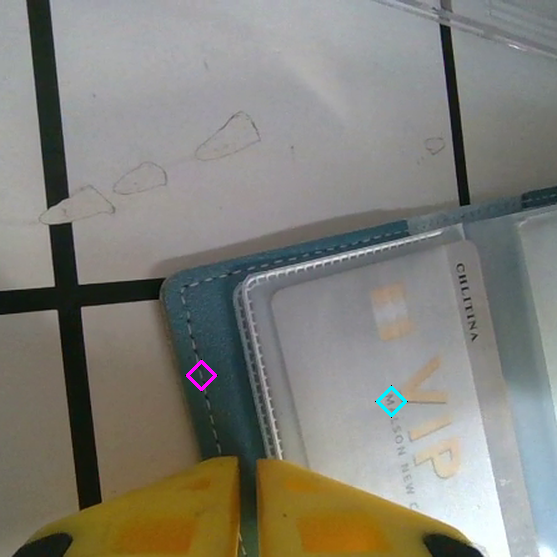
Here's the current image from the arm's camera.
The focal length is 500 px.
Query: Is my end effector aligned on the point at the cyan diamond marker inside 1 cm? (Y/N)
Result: N
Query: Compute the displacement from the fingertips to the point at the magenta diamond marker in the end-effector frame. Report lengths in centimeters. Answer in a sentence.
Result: In the tool frame, the point at the magenta diamond marker is offset from the fingertips by 0.8 cm left, 1.9 cm up and 0.8 cm forward.
